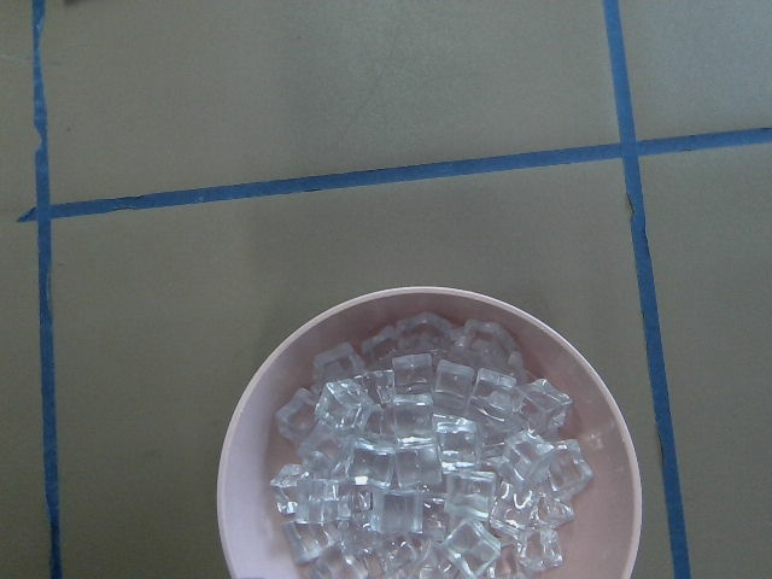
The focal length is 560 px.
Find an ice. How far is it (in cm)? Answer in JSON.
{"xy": [296, 419], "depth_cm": 32.1}
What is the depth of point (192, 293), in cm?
38.2
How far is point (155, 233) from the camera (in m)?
0.387
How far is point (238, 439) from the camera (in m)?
0.282
